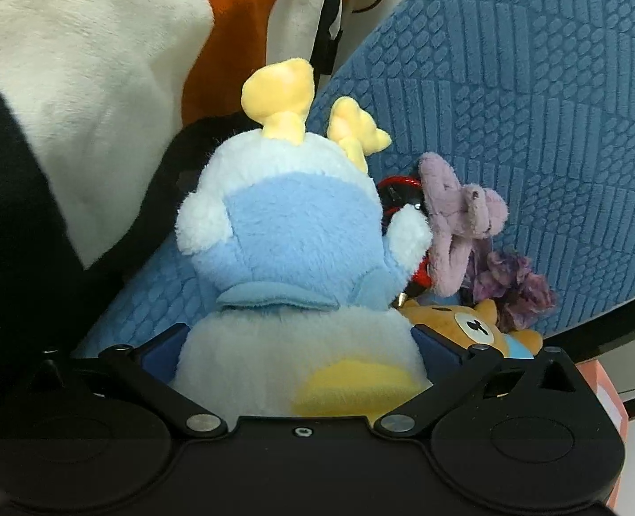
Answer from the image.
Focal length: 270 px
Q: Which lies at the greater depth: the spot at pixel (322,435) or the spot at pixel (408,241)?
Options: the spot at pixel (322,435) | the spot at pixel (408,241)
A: the spot at pixel (408,241)
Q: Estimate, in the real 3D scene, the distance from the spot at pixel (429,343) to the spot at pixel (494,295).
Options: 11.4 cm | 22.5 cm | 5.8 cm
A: 22.5 cm
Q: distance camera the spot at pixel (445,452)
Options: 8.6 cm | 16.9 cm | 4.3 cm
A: 4.3 cm
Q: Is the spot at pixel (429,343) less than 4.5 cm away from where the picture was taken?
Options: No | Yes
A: No
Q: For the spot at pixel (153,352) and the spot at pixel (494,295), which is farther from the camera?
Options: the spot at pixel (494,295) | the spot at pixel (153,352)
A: the spot at pixel (494,295)
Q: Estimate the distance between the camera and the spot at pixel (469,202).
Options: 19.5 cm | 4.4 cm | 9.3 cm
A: 19.5 cm
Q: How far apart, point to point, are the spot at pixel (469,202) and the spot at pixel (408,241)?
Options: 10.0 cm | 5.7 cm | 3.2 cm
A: 10.0 cm
